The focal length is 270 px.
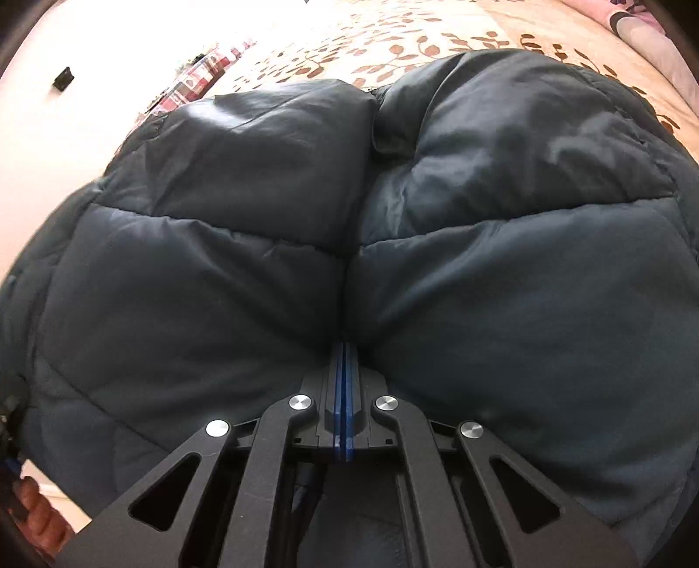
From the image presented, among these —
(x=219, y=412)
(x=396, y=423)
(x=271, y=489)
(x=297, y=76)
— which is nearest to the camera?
(x=271, y=489)

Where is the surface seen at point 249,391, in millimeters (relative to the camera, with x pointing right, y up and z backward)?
(-42, -43, -102)

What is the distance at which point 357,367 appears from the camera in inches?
3.92

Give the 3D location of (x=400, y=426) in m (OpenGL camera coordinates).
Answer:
(0.015, -0.039, -0.069)

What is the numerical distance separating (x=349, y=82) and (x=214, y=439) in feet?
0.989

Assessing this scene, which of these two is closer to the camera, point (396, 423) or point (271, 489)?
point (271, 489)

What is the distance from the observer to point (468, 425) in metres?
0.069

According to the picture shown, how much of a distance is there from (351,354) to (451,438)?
53mm

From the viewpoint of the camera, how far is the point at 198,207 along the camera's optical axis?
10.6cm

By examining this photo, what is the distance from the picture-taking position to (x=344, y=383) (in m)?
0.092

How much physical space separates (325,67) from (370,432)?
373 mm

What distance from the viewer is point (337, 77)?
23.2 cm

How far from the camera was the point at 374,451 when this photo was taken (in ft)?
0.217

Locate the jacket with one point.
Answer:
[196,284]

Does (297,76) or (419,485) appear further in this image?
(297,76)

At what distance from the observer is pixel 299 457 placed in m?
0.067

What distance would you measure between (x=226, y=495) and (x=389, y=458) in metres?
0.047

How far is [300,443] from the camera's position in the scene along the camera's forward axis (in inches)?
2.63
